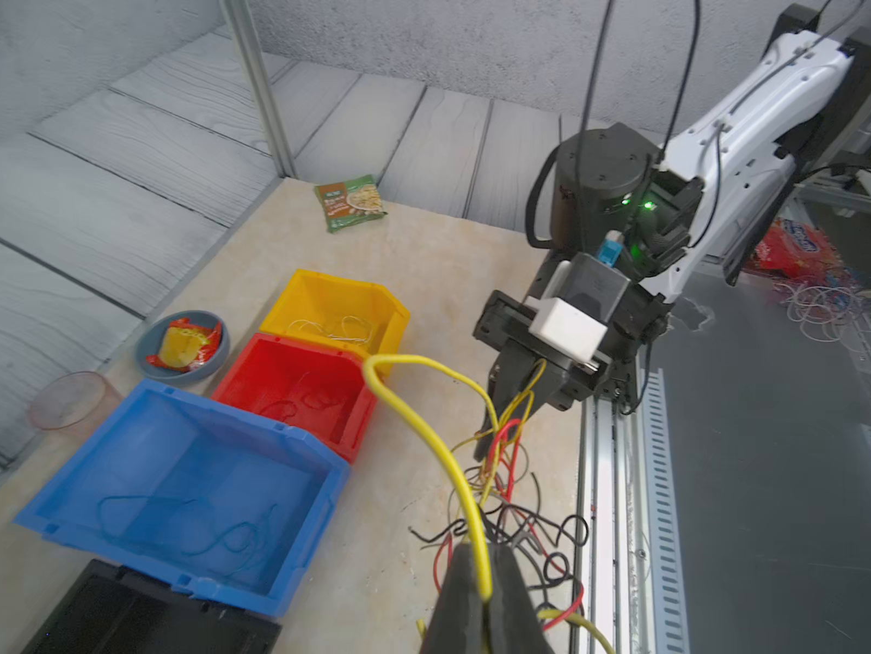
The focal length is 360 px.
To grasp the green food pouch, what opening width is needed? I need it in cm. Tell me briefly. Around 11.7 cm across.
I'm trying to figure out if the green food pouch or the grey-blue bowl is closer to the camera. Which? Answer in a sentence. Pretty sure it's the grey-blue bowl.
